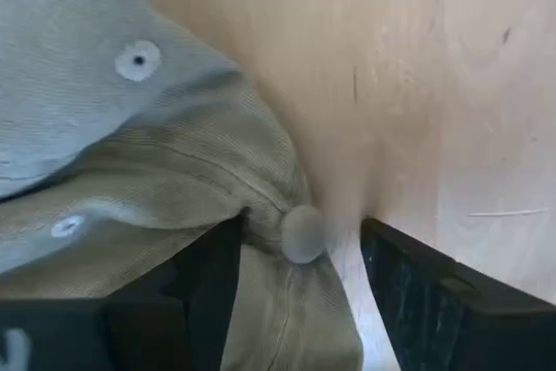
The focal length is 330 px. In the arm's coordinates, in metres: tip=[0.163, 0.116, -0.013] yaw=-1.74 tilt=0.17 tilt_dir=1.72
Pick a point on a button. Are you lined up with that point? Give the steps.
Button: pixel (303, 232)
Where the gripper would land: (304, 242)
Gap right in the picture ≈ 0.000 m
Gap up in the picture ≈ 0.011 m
Picture right, in the arm's axes = (cos(yaw), sin(yaw)) = (cos(-1.74), sin(-1.74)) = (-0.168, -0.986)
Picture up, in the arm's axes = (-sin(yaw), cos(yaw)) = (0.986, -0.168)
Move = gap right × picture right + gap up × picture up = 0.000 × (-0.168, -0.986) + 0.011 × (0.986, -0.168) = (0.011, -0.002) m
Goal = tip + move = (0.163, 0.116) + (0.011, -0.002) = (0.174, 0.114) m
Length of the move = √(0.011² + (-0.002)²) = 0.011 m
Lined up (within 0.02 m)? 0.011 < 0.02, so yes
